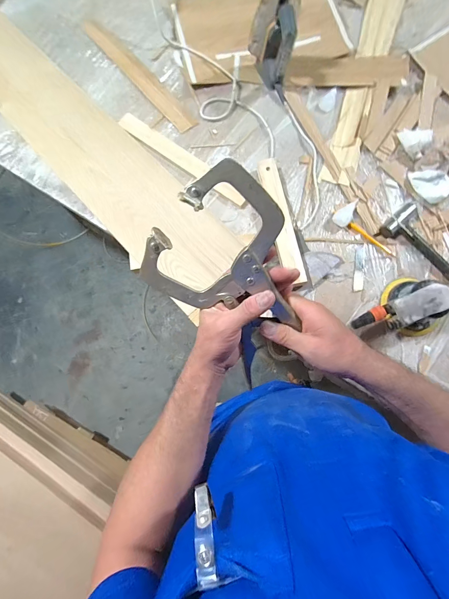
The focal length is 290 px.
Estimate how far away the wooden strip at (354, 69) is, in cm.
73.4
